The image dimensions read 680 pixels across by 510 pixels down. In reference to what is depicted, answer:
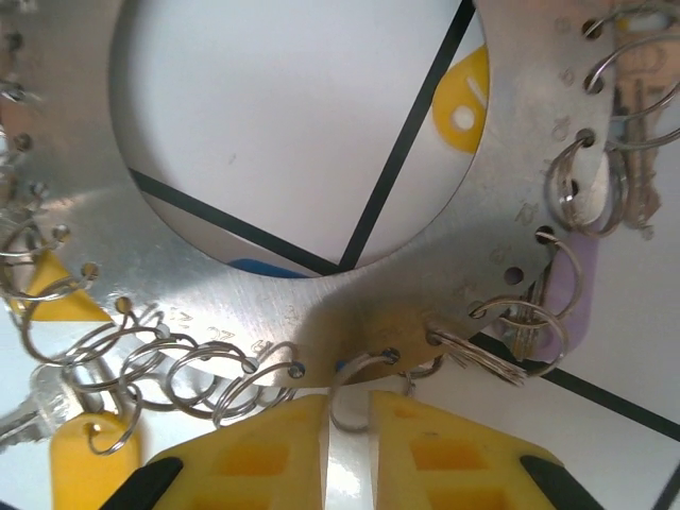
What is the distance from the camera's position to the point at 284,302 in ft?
0.335

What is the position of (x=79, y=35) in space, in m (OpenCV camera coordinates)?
(-0.062, -0.053, 0.099)

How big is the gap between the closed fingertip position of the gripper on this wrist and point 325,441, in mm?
8

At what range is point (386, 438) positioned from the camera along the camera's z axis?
0.069 m

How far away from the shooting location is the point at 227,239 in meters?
0.107

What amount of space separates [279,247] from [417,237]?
3.4 cm

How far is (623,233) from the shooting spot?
0.102m

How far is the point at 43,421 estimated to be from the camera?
113mm

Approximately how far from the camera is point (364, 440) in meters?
0.110

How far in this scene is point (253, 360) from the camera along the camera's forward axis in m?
0.104

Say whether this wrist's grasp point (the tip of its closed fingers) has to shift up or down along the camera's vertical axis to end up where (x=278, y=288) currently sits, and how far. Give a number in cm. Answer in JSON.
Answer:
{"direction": "up", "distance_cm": 2.7}

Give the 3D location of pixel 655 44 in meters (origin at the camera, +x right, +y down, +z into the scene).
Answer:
(0.073, -0.050, 0.097)

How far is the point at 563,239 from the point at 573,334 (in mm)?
25

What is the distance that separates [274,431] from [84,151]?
0.082 m

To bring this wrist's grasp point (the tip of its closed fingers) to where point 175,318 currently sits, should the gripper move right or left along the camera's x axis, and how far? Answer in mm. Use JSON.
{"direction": "left", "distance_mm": 43}

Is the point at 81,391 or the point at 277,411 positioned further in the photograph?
the point at 81,391

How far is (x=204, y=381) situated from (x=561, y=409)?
93 mm

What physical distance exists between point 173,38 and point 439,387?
11.0 centimetres

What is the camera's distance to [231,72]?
0.338ft

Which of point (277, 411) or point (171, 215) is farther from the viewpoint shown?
point (171, 215)

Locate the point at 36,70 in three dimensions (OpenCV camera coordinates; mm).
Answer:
(-73, -45, 100)

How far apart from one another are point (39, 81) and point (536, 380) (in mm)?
143

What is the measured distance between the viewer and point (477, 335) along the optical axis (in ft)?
0.348

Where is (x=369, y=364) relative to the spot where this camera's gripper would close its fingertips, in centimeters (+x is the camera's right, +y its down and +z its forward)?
(0.5, -0.9, 0.9)

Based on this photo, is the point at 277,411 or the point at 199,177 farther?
the point at 199,177
